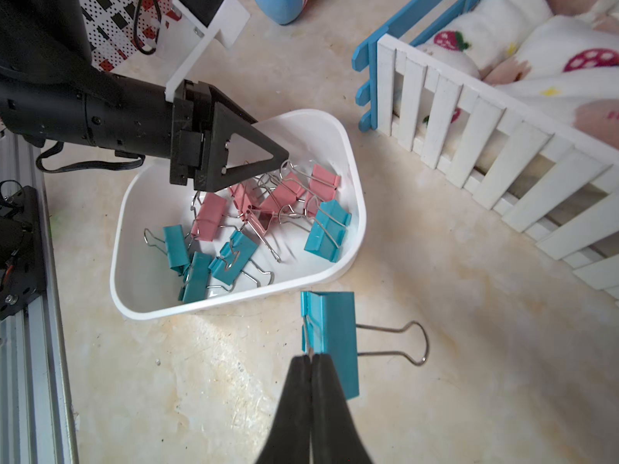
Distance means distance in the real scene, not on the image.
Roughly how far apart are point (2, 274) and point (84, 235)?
0.114 meters

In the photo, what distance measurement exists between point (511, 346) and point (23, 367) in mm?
521

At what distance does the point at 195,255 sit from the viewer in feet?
0.914

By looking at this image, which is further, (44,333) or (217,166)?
(44,333)

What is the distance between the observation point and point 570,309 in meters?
0.206

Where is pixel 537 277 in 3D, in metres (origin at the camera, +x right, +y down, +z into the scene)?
(0.191, 0.035, 0.219)

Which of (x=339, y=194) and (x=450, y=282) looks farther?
(x=339, y=194)

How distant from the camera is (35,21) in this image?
140 millimetres

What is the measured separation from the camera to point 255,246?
285 mm

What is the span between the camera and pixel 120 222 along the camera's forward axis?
0.265 m

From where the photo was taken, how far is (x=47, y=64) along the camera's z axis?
15.5 centimetres

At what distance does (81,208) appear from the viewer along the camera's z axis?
39.1cm

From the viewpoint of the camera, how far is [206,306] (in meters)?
0.210

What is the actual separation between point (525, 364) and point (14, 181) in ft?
2.447

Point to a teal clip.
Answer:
(333,330)

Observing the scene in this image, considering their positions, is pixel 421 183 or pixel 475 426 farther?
pixel 421 183

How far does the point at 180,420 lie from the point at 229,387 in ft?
0.187

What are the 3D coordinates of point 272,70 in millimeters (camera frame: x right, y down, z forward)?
(-56, -230, 393)
